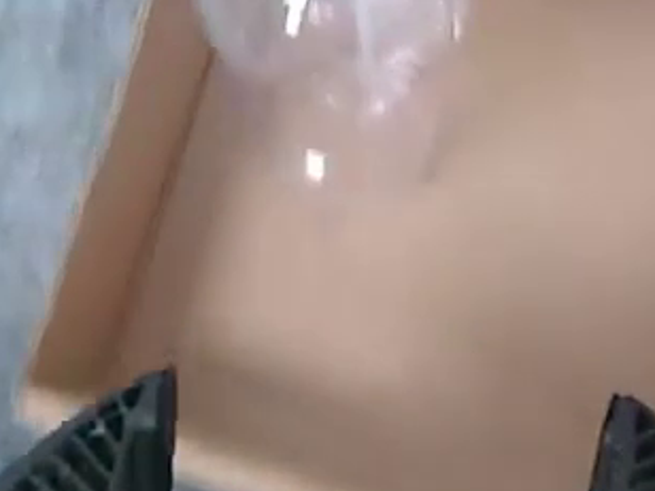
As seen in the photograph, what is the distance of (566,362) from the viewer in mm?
222

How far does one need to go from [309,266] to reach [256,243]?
1.4 cm

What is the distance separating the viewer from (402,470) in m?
0.219

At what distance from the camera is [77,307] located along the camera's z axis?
201 millimetres

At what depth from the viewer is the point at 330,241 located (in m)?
0.231

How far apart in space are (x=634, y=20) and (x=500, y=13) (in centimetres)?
3.2

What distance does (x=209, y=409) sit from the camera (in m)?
0.225

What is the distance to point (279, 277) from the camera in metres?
0.230

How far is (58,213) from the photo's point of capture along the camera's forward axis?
234mm

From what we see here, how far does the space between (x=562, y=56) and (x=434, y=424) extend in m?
0.095

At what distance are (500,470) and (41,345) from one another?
0.345ft

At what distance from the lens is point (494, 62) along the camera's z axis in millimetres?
238

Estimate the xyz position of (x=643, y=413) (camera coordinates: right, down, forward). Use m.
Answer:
(0.040, 0.021, 0.123)

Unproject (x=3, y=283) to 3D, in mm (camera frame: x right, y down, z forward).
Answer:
(-79, 9, 230)

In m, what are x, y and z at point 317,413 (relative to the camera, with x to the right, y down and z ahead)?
(-0.002, 0.039, 0.223)

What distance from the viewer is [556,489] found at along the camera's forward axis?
21.7 centimetres

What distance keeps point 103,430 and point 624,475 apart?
2.43 inches

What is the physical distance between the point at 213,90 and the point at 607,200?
99mm
